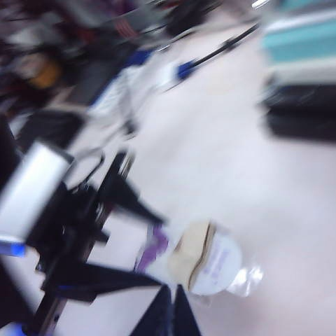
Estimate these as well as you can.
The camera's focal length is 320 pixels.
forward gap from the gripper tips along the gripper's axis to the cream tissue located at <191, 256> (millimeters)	90
